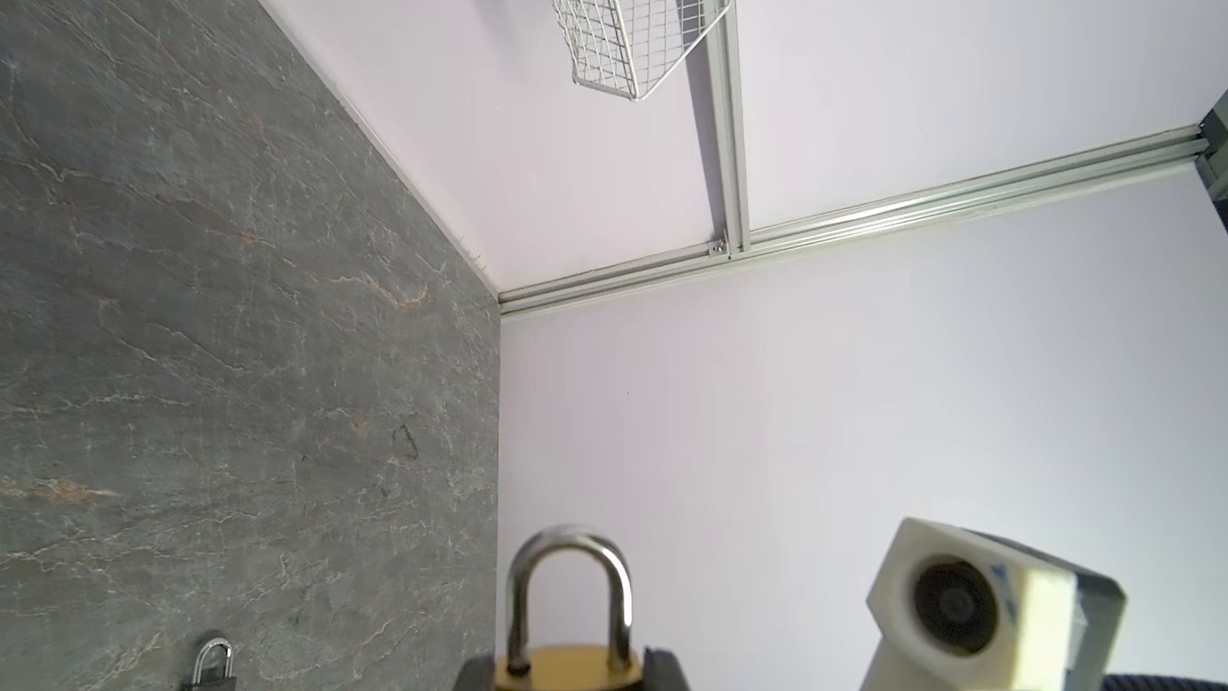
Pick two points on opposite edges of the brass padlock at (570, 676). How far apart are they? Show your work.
Physical size ≈ 2.3 cm
Opposite edges: (495, 676), (641, 676)
Size in pixels = 641 - 495 = 146 px
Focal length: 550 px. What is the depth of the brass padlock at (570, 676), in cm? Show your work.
Depth = focal length * physical size / size in pixels = 550 * 2.3 / 146 = 8.7 cm
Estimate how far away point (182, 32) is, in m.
0.40
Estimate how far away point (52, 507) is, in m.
0.28
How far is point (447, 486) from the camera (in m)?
0.66
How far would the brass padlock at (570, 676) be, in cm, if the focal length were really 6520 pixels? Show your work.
Depth = focal length * physical size / size in pixels = 6520 * 2.3 / 146 = 102.7 cm
